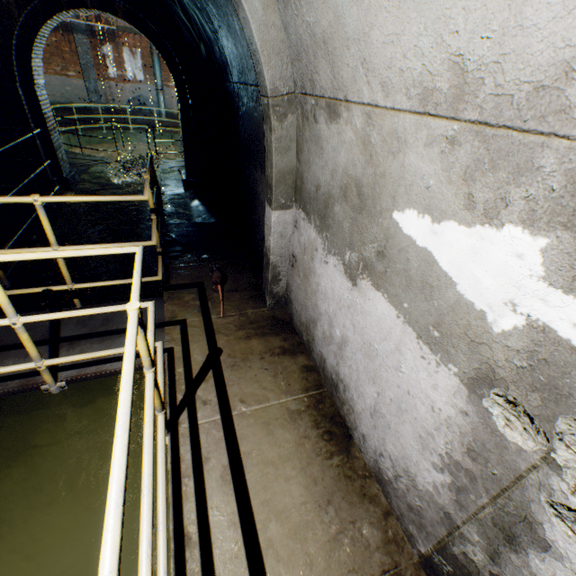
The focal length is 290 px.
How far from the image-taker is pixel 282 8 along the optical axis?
6.38 ft

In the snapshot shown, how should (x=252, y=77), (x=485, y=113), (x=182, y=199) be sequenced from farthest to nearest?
(x=182, y=199) → (x=252, y=77) → (x=485, y=113)

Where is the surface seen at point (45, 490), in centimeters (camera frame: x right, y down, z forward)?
(-224, 187, 266)

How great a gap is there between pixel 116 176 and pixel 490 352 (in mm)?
12274

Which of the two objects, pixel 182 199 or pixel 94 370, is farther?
pixel 182 199

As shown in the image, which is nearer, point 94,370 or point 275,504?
point 275,504

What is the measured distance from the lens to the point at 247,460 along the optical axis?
2.12 metres

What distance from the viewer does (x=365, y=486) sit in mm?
2062

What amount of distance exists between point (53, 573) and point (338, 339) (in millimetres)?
2871

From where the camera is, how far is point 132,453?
299cm

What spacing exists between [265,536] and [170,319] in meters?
2.24

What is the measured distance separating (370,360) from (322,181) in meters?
1.38

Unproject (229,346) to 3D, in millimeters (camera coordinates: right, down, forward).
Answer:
(-606, 616, 3008)

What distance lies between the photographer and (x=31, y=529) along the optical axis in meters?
2.43

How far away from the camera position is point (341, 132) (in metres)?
1.83

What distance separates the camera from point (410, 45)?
1131 mm

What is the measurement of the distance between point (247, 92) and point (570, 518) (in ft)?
14.5

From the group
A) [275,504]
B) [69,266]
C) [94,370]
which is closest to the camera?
[275,504]

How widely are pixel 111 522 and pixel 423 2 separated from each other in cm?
192

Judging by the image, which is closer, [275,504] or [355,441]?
[275,504]

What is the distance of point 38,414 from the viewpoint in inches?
127

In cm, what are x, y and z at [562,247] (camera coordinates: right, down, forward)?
(81, -12, 85)

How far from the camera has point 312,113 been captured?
6.98 ft
